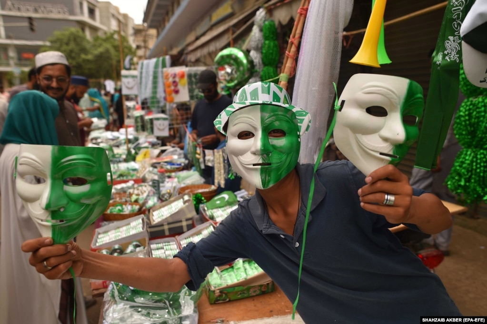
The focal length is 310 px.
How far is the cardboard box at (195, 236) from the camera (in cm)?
239.1
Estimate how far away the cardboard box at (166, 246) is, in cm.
235.9
